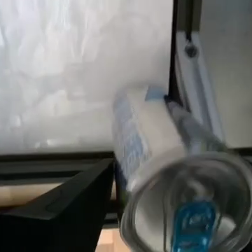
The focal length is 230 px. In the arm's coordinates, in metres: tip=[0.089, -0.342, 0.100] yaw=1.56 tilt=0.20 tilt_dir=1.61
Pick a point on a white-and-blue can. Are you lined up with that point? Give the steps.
White-and-blue can: at (149, 146)
Where the gripper would land: (172, 167)
Error right in the picture ≈ -0.014 m
Error up in the picture ≈ 0.020 m
Picture right, in the arm's axes = (cos(yaw), sin(yaw)) = (cos(1.56), sin(1.56)) = (0.011, 1.000)
Picture up, in the arm's axes = (-sin(yaw), cos(yaw)) = (-1.000, 0.011)
Move = error right * picture right + error up * picture up = -0.014 * (0.011, 1.000) + 0.020 * (-1.000, 0.011) = (-0.020, -0.014) m
New position = tip + move = (0.089, -0.342) + (-0.020, -0.014) = (0.069, -0.356) m
Distance to move = sqrt((-0.020)^2 + (-0.014)^2) = 0.024 m
Lined up (within 0.02 m)? 0.024 >= 0.02, so no
